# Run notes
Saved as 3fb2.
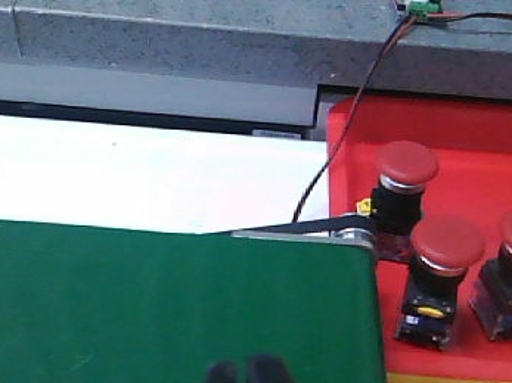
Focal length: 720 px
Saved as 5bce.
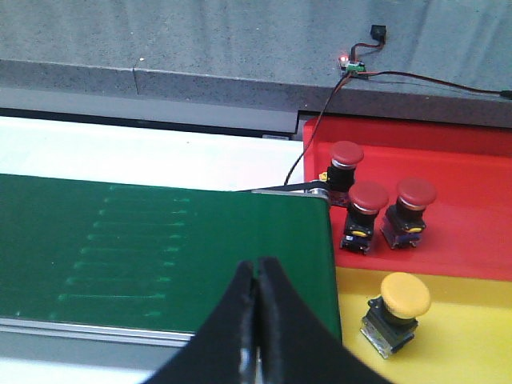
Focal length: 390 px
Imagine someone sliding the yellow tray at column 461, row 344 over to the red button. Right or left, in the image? left
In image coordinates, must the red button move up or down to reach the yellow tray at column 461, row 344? down
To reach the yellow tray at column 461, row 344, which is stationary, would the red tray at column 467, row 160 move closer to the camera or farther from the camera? closer
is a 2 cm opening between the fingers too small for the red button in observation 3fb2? yes
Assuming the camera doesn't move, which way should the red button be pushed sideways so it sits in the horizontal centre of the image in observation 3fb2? left
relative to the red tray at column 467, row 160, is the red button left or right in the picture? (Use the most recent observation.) left
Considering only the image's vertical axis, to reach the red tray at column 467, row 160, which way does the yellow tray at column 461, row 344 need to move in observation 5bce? up
